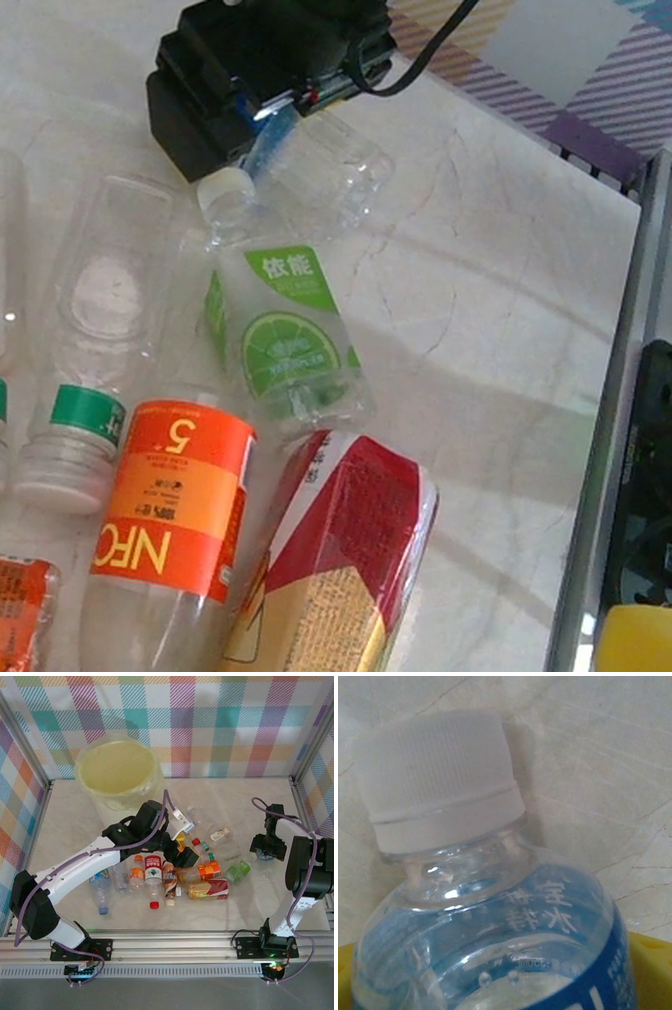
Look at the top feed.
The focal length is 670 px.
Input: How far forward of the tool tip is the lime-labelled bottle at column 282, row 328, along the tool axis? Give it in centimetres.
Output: The along-axis distance from the fingertips to the lime-labelled bottle at column 282, row 328 works out to 23.2 centimeters.
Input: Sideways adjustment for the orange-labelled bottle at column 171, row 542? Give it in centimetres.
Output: Measured sideways from the fingers, the position of the orange-labelled bottle at column 171, row 542 is 3.3 centimeters left.
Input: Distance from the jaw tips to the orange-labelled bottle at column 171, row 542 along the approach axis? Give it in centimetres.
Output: The along-axis distance from the fingertips to the orange-labelled bottle at column 171, row 542 works out to 14.1 centimeters.
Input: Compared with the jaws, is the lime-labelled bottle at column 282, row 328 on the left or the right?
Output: In the photo, the lime-labelled bottle at column 282, row 328 is found to the right of the gripper.
